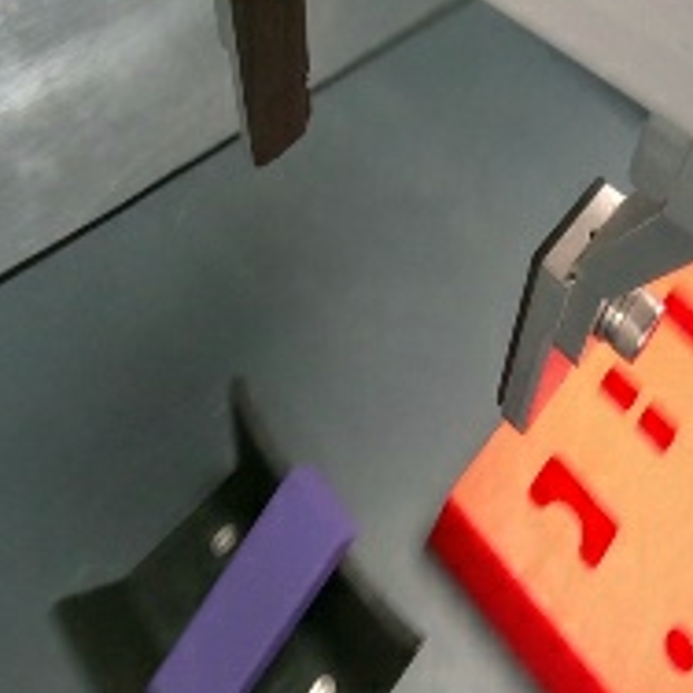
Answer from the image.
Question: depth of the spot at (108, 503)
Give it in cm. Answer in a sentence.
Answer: In this image, the depth of the spot at (108, 503) is roughly 30.9 cm.

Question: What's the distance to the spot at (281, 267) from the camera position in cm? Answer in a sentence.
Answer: The photo places the spot at (281, 267) at a depth of 39.1 cm.

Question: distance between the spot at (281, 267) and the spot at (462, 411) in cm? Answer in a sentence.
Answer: From the spot at (281, 267) to the spot at (462, 411) it is 14.0 cm.

